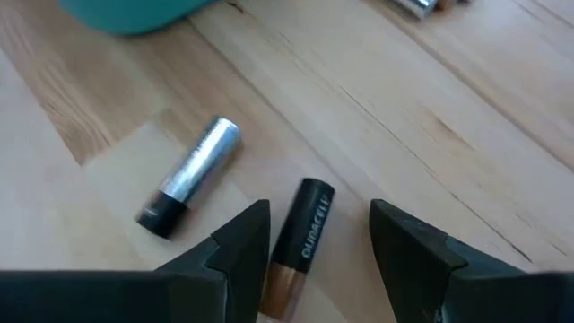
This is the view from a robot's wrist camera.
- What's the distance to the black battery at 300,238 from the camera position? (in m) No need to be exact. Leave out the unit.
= 0.10
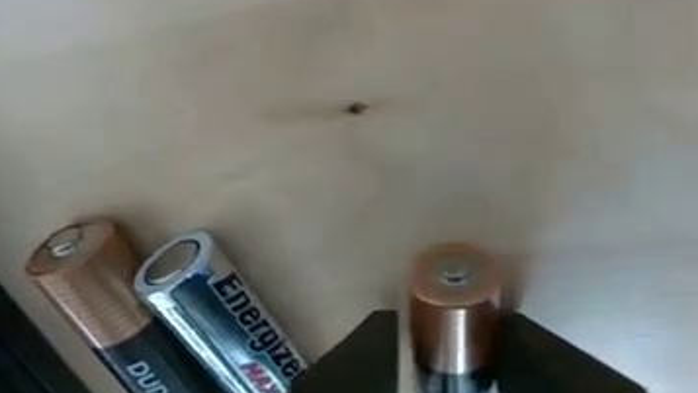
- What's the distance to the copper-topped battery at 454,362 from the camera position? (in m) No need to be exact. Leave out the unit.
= 0.09
